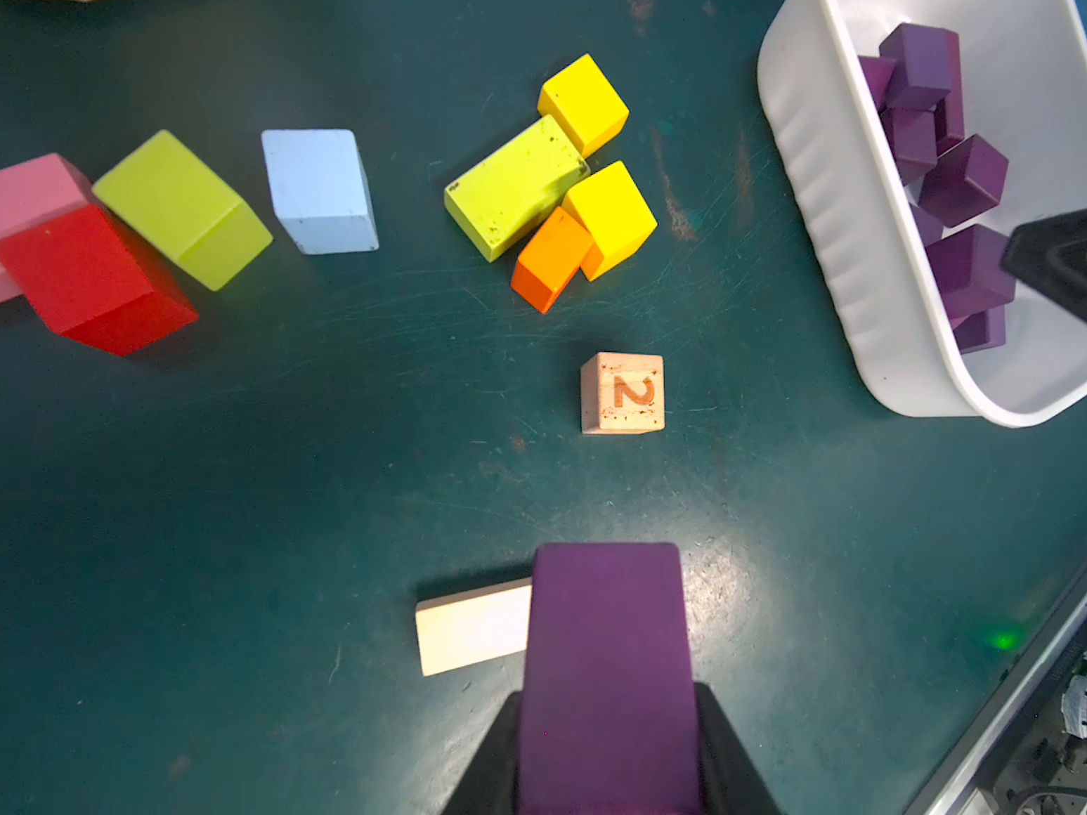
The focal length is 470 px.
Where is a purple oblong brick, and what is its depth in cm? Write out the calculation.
Position in the image: (974, 283)
Endpoints: (961, 230), (987, 308)
Apparent size = sqrt((987 - 961)^2 + (308 - 230)^2) = 82 px
Real size: about 3.9 cm
Depth = focal length * real size / apparent size = 470 * 3.9 / 82 = 22.4 cm
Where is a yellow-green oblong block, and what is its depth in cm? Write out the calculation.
Position in the image: (500, 198)
Endpoints: (463, 229), (572, 144)
Apparent size = sqrt((572 - 463)^2 + (229 - 144)^2) = 138 px
Real size: about 6.1 cm
Depth = focal length * real size / apparent size = 470 * 6.1 / 138 = 20.8 cm
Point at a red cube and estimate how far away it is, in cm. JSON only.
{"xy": [93, 277], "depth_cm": 14.4}
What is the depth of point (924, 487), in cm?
28.3
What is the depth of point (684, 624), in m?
0.086
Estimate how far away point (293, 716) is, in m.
0.181
